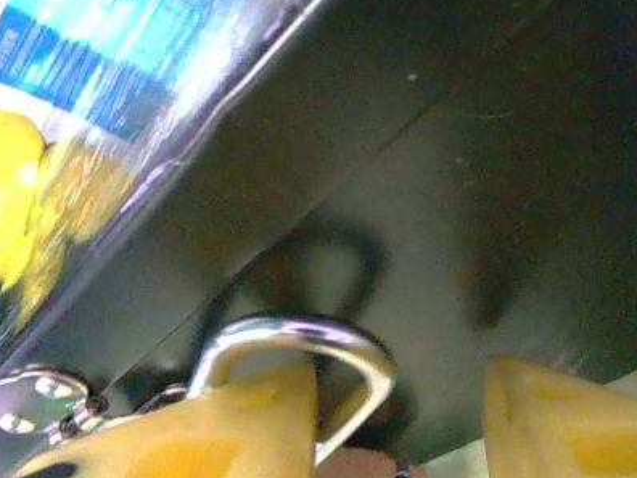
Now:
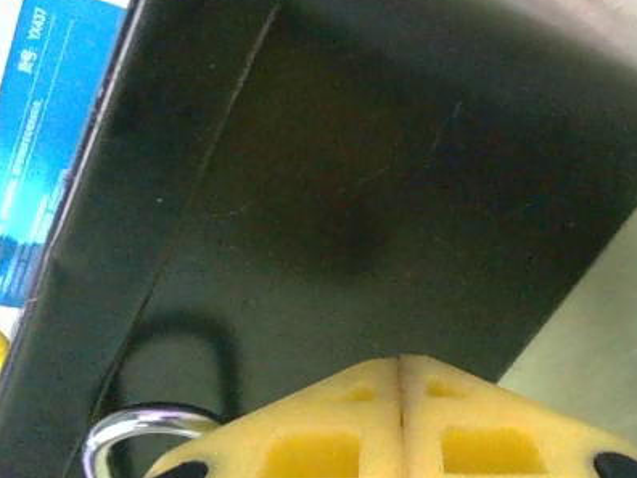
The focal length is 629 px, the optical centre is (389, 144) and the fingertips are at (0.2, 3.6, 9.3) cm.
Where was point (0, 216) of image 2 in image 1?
out of view
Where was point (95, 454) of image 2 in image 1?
[221, 353]
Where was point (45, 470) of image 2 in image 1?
[128, 340]
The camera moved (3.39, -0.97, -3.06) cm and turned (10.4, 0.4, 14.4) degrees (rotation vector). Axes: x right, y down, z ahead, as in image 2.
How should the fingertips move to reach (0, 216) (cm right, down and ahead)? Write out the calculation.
Match in image 1: out of view, so can't triangulate
Depth ≈ 28.1 cm
Right of the camera ≈ -17.6 cm
Down from the camera ≈ 3.3 cm
Offset = (right, down, depth) - fingertips = (-17.6, 3.3, 28.1) - (0.2, 3.6, 9.3) = (-17.8, -0.3, 18.8) cm
Between the fingers? no
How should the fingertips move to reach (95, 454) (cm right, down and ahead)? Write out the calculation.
Match in image 1: (221, 353)
Lens distortion: small
Without the rotation = (221, 353) rotated by (-10.4, -0.4, -14.4) degrees = (279, 529)
Parallax in x = 279 - 95 = 184 px
Pixels from centre = 279 - 389 = -110 px
Depth = (focal length · move right - pixels from centre · move ahead) / parallax = (629 · 3.39 - (-110) · (-3.06)) / 184 = (2132.31 - 336.6) / 184 = 1795.71 / 184 = 9.8 cm
Right of the camera = (x - centre x) · depth / focal length = (95 - 389) · 9.8 / 629 = -4.6 cm
Down from the camera = (y - centre y) · depth / focal length = (454 - 144) · 9.8 / 629 = 4.8 cm
Offset = (right, down, depth) - fingertips = (-4.6, 4.8, 9.8) - (0.2, 3.6, 9.3) = (-4.8, 1.2, 0.5) cm
Between the fingers? maybe
